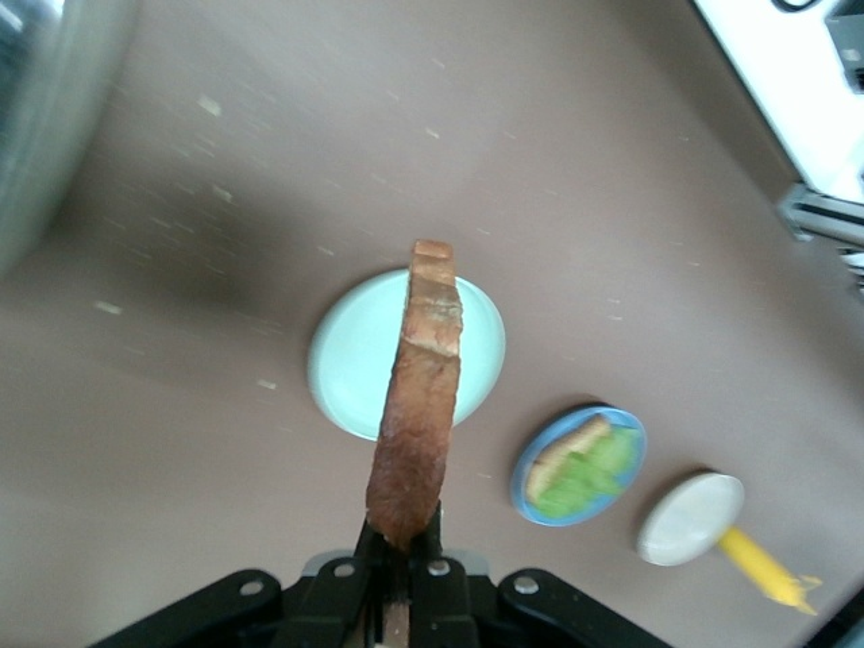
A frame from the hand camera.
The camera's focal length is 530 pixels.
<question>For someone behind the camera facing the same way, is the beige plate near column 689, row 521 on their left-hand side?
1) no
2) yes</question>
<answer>1</answer>
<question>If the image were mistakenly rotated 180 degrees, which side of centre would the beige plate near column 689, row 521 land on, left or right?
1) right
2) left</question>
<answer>2</answer>
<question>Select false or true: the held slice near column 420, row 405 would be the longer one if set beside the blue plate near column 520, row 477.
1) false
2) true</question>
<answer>1</answer>
